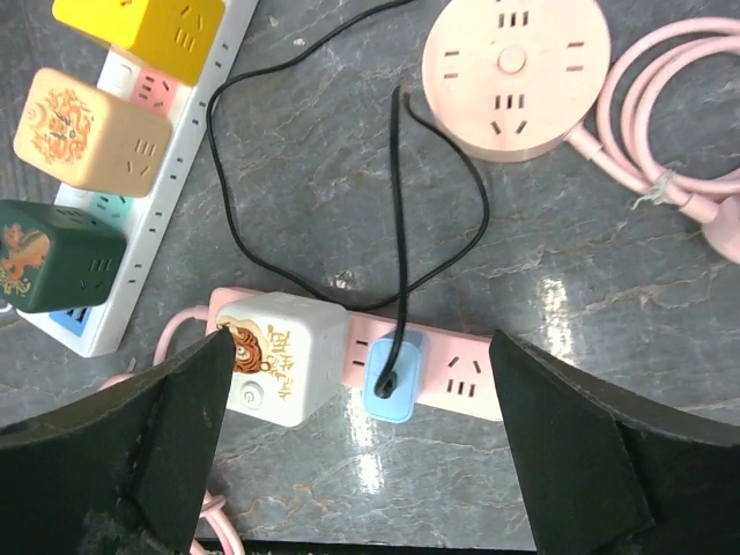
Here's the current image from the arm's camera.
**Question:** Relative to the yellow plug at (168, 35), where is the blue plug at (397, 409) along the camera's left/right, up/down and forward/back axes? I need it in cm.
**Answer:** 13.0 cm to the right; 20.7 cm down; 3.0 cm back

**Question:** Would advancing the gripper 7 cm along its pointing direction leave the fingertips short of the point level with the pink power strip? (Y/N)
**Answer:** N

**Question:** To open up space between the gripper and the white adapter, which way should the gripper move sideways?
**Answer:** right

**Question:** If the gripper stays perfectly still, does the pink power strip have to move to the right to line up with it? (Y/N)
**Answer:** N

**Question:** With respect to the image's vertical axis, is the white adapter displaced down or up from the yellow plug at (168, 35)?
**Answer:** down

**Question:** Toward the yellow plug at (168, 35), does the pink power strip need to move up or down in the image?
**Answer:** up

